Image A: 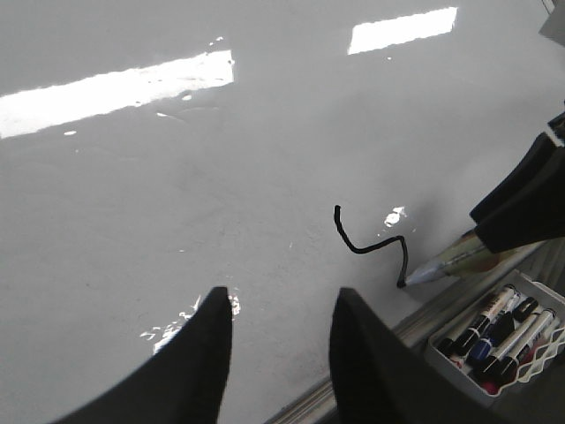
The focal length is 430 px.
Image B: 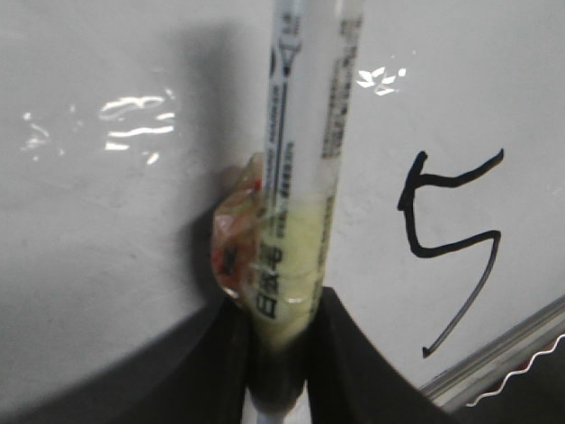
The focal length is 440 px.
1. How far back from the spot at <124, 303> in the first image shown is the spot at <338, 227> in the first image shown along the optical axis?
Approximately 3.2 inches
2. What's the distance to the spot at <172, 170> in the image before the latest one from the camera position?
Approximately 10.7 inches
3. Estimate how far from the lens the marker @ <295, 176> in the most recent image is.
Approximately 3.2 inches
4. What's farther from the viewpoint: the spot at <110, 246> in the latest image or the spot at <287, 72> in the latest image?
The spot at <110, 246> in the latest image
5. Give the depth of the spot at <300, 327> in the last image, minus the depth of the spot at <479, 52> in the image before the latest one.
-14.5 inches
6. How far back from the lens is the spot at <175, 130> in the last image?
Approximately 3.8 inches
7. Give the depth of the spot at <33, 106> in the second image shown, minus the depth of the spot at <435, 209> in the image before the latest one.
-11.5 inches
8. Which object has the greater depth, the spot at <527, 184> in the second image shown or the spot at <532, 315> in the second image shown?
The spot at <532, 315> in the second image shown
